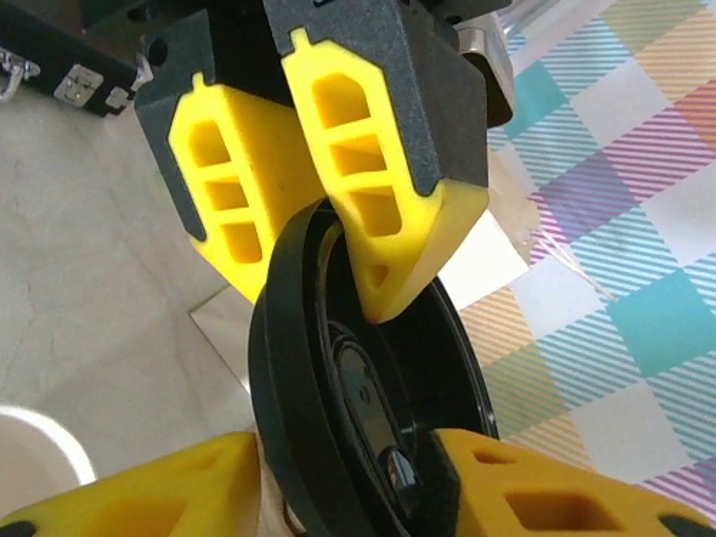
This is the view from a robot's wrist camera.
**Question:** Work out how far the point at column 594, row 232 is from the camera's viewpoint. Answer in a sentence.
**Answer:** In camera coordinates, the point at column 594, row 232 has a depth of 66.6 cm.

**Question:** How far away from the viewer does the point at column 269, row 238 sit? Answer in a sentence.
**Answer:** The point at column 269, row 238 has a depth from the camera of 12.7 cm.

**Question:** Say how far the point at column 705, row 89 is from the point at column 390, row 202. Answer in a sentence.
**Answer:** The distance of the point at column 705, row 89 from the point at column 390, row 202 is about 66.6 cm.

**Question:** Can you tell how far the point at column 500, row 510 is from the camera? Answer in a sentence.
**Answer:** The range from the camera to the point at column 500, row 510 is 6.7 cm.

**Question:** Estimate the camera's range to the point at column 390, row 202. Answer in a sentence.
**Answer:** Measured from the camera, the point at column 390, row 202 is 11.6 cm away.

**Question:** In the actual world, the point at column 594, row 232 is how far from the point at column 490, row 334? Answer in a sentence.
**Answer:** The distance separating the point at column 594, row 232 and the point at column 490, row 334 is roughly 17.4 cm.

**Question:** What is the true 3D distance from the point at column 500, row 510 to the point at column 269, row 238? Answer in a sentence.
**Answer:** From the point at column 500, row 510 to the point at column 269, row 238 it is 7.9 cm.

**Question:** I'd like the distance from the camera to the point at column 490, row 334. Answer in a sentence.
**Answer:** From the viewpoint of this photo, the point at column 490, row 334 is 71.2 cm away.

